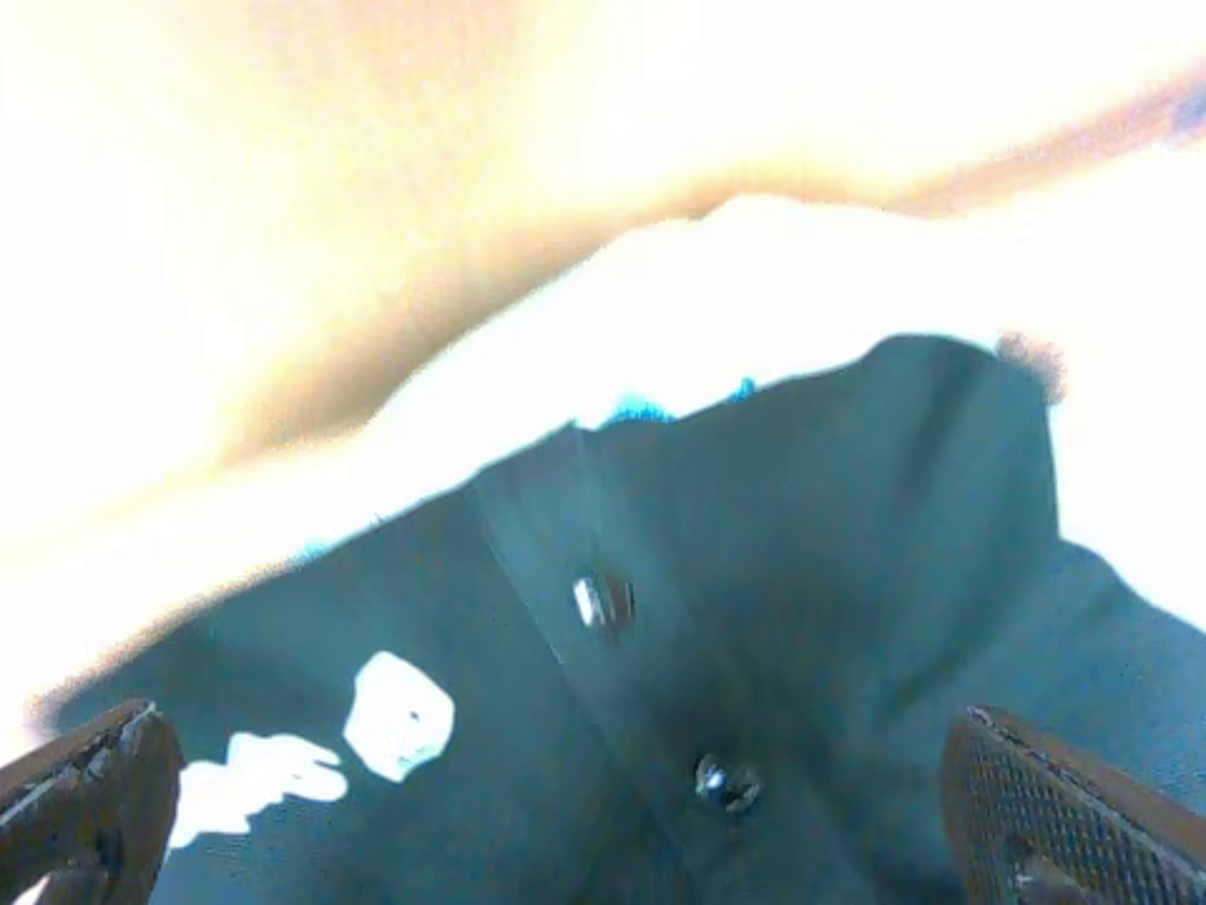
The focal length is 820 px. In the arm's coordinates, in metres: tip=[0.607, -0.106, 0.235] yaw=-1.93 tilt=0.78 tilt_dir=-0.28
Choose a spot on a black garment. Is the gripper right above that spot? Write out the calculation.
Black garment: pixel (820, 524)
Where the gripper would land: (585, 748)
Gap right in the image ≈ 0.049 m
Gap up in the image ≈ 0.044 m
Image right, in the arm's axes = (cos(yaw), sin(yaw)) = (cos(-1.93), sin(-1.93)) = (-0.352, -0.936)
Image up, in the arm's axes = (-sin(yaw), cos(yaw)) = (0.936, -0.352)
Move = gap right × image right + gap up × image up = 0.049 × (-0.352, -0.936) + 0.044 × (0.936, -0.352) = (0.024, -0.061) m
Target = tip + move = (0.607, -0.106) + (0.024, -0.061) = (0.631, -0.167) m
Distance to move = √(0.024² + (-0.061)²) = 0.066 m
Lined up (within 0.02 m)? 0.066 ≥ 0.02, so no
